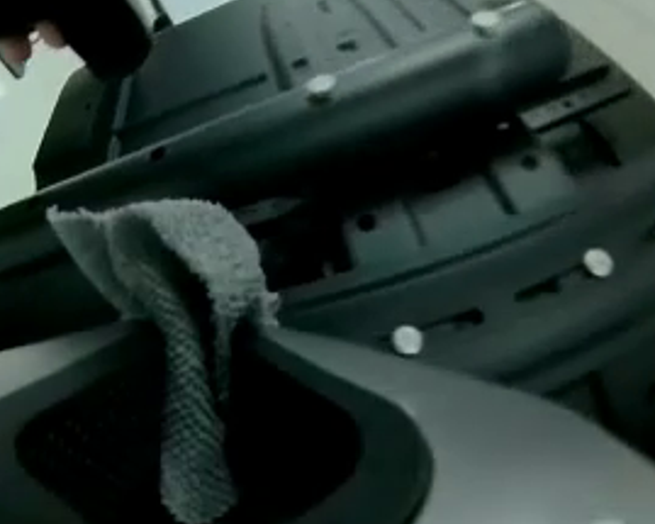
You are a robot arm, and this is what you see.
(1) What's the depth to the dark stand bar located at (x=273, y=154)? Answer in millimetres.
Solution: 175
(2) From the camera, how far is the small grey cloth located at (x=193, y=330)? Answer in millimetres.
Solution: 99
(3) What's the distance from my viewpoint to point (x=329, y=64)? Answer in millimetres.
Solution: 253
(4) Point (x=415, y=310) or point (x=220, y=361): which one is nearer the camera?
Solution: point (x=220, y=361)
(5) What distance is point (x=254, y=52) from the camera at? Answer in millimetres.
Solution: 414
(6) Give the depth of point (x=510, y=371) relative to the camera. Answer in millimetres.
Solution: 153
